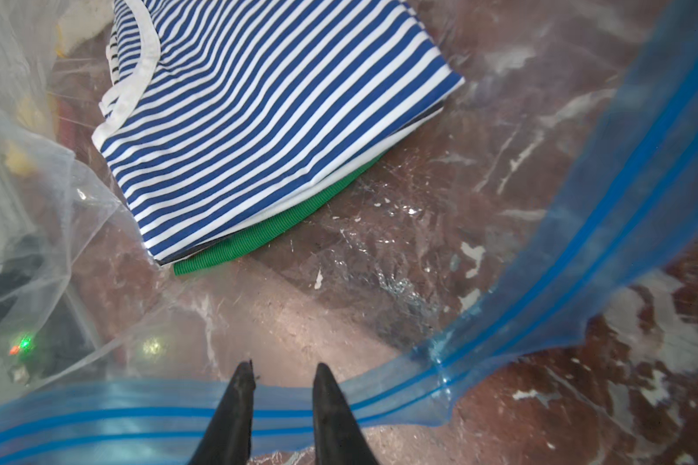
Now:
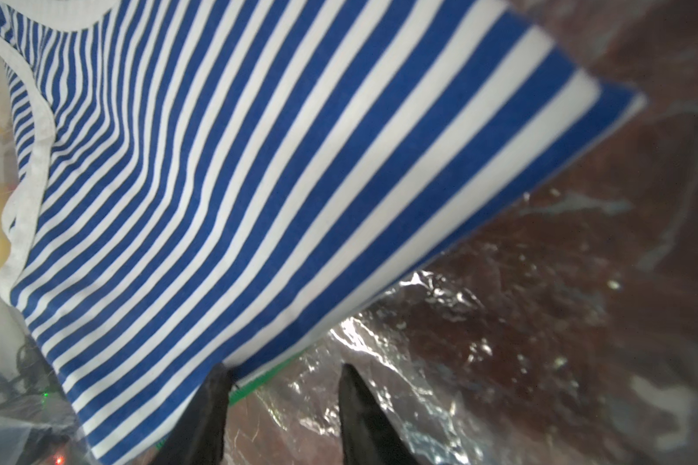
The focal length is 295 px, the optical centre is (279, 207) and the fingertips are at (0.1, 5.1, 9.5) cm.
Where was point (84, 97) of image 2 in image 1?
[190, 38]
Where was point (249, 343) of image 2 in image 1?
[276, 184]
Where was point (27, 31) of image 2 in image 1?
out of view
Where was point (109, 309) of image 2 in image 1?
[178, 164]
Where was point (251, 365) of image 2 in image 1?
[274, 196]
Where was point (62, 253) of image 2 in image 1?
[150, 126]
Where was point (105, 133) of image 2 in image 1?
[200, 63]
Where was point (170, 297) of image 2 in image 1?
[225, 162]
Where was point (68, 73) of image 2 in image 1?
[184, 21]
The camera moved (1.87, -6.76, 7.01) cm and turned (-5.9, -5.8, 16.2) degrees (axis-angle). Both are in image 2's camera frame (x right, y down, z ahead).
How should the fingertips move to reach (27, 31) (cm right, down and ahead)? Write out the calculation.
Match in image 1: out of view, so can't triangulate
Estimated depth ≈ 16.4 cm
Right of the camera ≈ -14.1 cm
Down from the camera ≈ -9.2 cm
Offset = (right, down, depth) - fingertips = (-14.1, -9.2, 16.4) - (0.1, 5.1, 9.5) = (-14.2, -14.3, 6.9) cm
Between the fingers? no
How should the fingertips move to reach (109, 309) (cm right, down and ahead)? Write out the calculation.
Match in image 1: (178, 164)
Lens distortion: small, but non-square pixels can throw off triangulation
Estimated depth ≈ 12.4 cm
Right of the camera ≈ -7.2 cm
Down from the camera ≈ 4.0 cm
Offset = (right, down, depth) - fingertips = (-7.2, 4.0, 12.4) - (0.1, 5.1, 9.5) = (-7.3, -1.1, 2.9) cm
Between the fingers? no
